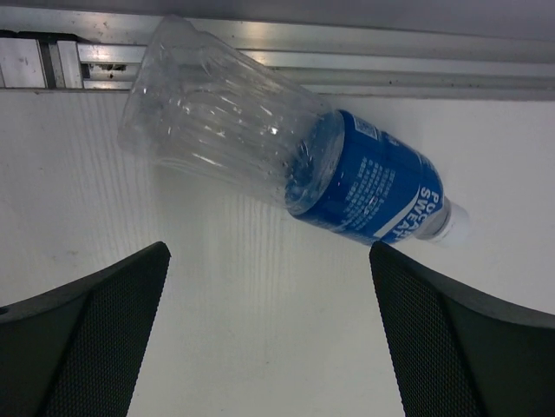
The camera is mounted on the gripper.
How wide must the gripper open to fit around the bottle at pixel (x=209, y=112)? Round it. about 7 cm
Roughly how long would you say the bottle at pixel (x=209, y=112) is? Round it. about 22 cm
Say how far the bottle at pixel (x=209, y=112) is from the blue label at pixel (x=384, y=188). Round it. about 11 cm
